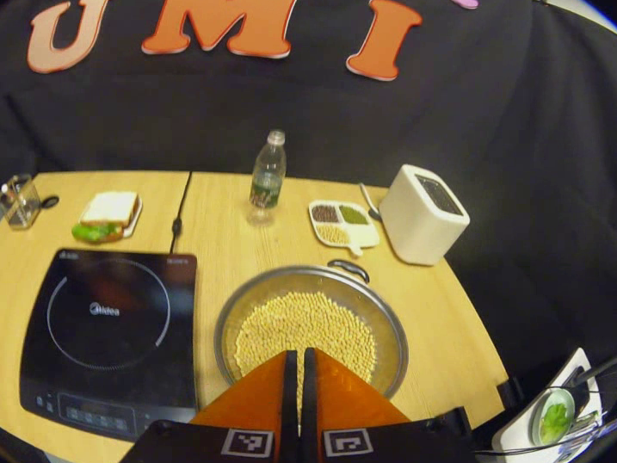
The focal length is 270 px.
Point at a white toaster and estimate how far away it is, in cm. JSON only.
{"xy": [424, 212], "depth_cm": 48.4}
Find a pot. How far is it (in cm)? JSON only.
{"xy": [311, 335], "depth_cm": 38.3}
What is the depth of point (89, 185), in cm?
57.1
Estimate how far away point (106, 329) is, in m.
0.279
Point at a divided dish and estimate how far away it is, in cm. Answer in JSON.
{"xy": [341, 223], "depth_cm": 63.4}
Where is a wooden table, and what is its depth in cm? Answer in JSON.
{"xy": [451, 328], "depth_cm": 46.0}
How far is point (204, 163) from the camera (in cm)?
69.9
